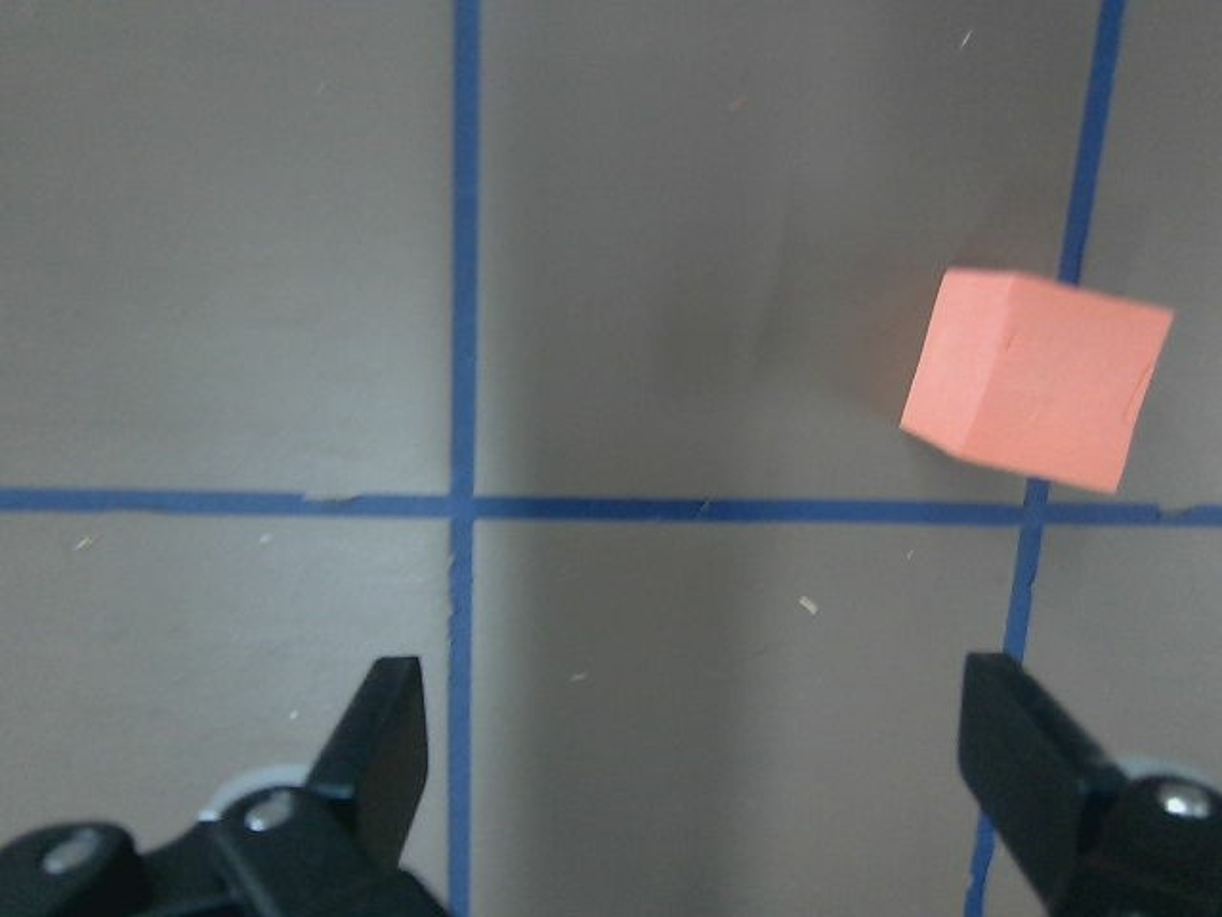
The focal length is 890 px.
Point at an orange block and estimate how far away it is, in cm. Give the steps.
Position in the image: (1037, 367)
Edges: (923, 348), (1140, 402)
Apparent size = sqrt((1140 - 923)**2 + (402 - 348)**2) = 224 px
Real size ~ 7.9 cm
Depth = focal length * real size / apparent size = 890 * 7.9 / 224 = 31.4 cm
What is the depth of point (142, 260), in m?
0.340
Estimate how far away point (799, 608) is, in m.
0.381
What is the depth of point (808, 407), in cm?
36.3
